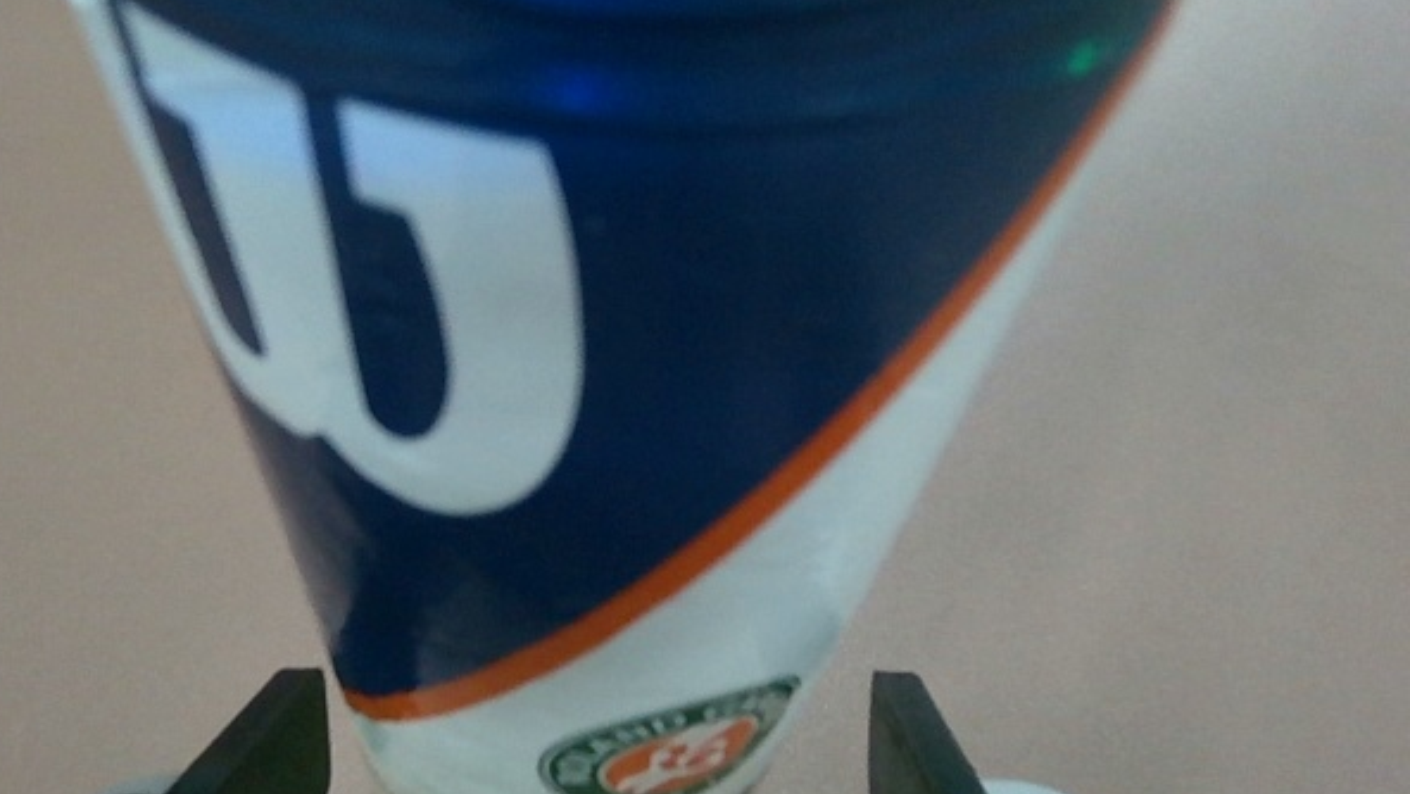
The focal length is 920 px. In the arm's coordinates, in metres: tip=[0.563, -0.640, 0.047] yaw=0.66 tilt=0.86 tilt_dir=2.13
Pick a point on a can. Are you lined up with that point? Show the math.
Can: pixel (602, 388)
Where the gripper would land, going straight down: (598, 725)
Gap right in the picture ≈ -0.004 m
Gap up in the picture ≈ -0.010 m (as if seen from straight overhead; perspective puts the point's pixel above the landing spot)
Picture right, in the arm's axes = (cos(yaw), sin(yaw)) = (cos(0.66), sin(0.66)) = (0.790, 0.613)
Picture up, in the arm's axes = (-sin(yaw), cos(yaw)) = (-0.613, 0.790)
Move = gap right · picture right + gap up · picture up = -0.004 · (0.790, 0.613) + (-0.010) · (-0.613, 0.790) = (0.003, -0.010) m
New position = tip + move = (0.563, -0.640) + (0.003, -0.010) = (0.566, -0.650) m
Distance to move = √(0.003² + (-0.010)²) = 0.010 m
Lined up (within 0.02 m)? 0.010 < 0.02, so yes
